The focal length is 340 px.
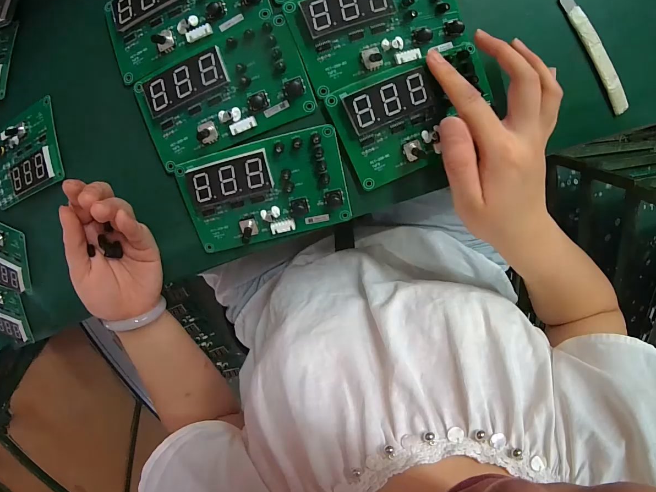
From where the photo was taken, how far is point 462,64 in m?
0.208

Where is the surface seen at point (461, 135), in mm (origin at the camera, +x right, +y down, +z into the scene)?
(79, -66, 184)

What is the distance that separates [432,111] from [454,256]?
0.782 ft

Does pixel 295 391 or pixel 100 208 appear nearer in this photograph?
pixel 100 208

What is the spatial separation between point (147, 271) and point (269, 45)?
192 mm

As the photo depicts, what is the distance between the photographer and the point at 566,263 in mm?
232

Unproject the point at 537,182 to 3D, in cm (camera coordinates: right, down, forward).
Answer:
(14.3, -4.4, 20.0)

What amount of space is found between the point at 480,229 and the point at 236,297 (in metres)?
0.388

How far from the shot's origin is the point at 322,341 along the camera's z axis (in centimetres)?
25.8

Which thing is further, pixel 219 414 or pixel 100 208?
pixel 219 414

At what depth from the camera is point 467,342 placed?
0.232 metres

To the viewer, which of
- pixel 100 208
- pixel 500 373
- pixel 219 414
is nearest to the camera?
pixel 100 208

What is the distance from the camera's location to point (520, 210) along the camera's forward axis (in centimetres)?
19.9

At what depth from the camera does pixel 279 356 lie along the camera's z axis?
0.258 m

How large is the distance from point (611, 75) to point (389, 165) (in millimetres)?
244

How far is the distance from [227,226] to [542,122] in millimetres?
238

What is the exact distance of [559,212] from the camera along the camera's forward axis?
0.630 metres

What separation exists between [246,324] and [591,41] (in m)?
0.531

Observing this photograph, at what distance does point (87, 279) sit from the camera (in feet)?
0.701

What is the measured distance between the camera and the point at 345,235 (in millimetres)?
421

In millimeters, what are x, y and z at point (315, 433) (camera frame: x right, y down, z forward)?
(-11, 128, 209)

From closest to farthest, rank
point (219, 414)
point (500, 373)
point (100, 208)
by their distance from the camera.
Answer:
1. point (100, 208)
2. point (500, 373)
3. point (219, 414)
